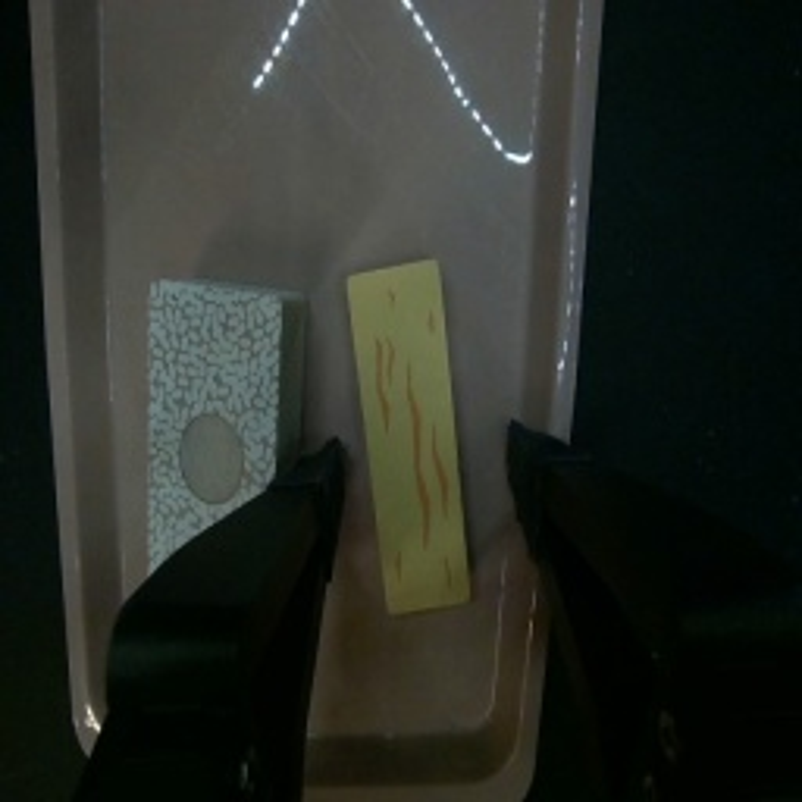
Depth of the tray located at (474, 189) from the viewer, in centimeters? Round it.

Estimated at 14 centimeters.

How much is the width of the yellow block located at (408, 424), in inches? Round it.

About 1 inch, judging by the image.

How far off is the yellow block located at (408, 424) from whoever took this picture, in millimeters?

The camera is 139 millimeters from the yellow block located at (408, 424).

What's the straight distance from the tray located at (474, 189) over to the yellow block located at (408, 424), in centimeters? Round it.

Looks like 5 centimeters.

